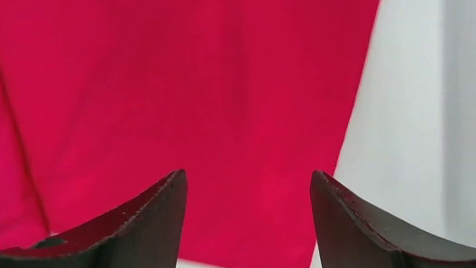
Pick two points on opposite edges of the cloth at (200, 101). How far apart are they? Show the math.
Physical size ≈ 32.2 cm
Edge pixels: (4, 101), (352, 101)
Apparent size = 352 − 4 = 348 px
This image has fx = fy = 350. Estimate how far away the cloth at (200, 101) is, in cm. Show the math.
Distance from the camera = focal length × physical size ÷ apparent size = 350 × 32.2 ÷ 348 = 32.4 cm
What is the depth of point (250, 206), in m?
0.33
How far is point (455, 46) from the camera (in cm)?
30.7
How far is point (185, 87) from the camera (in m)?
0.32
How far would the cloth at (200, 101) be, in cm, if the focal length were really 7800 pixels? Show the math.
Distance from the camera = focal length × physical size ÷ apparent size = 7800 × 32.2 ÷ 348 = 721.7 cm
